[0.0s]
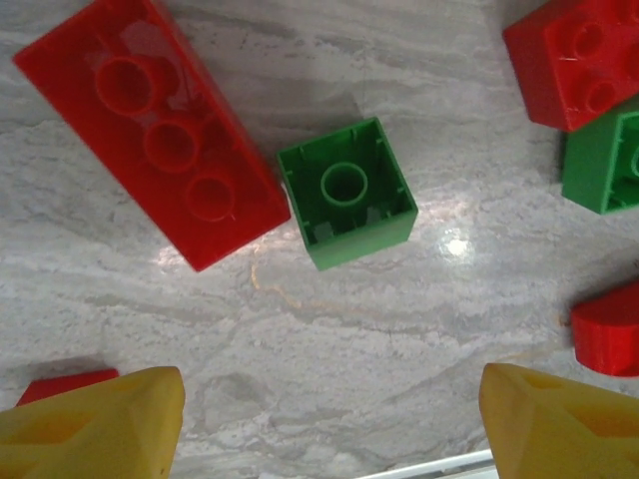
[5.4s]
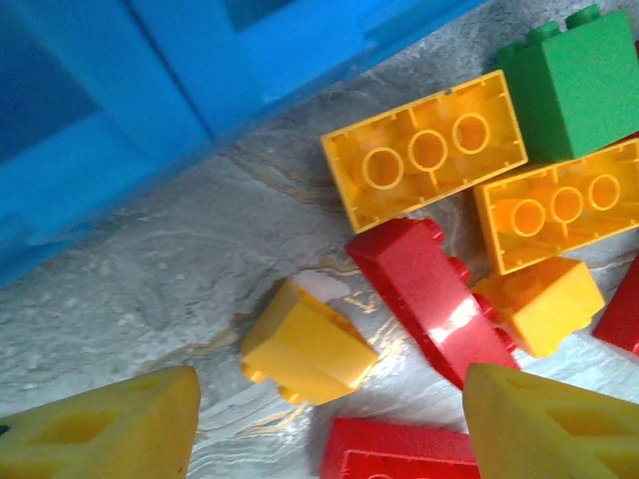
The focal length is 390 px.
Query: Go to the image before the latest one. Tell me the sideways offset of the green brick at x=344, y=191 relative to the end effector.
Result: right by 0.4 cm
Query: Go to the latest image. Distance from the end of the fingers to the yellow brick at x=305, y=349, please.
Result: 2.2 cm
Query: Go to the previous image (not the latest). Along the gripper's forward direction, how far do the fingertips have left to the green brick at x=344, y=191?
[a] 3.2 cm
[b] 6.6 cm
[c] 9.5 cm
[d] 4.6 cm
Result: d
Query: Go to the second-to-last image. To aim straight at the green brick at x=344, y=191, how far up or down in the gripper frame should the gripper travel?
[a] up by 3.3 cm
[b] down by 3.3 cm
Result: a
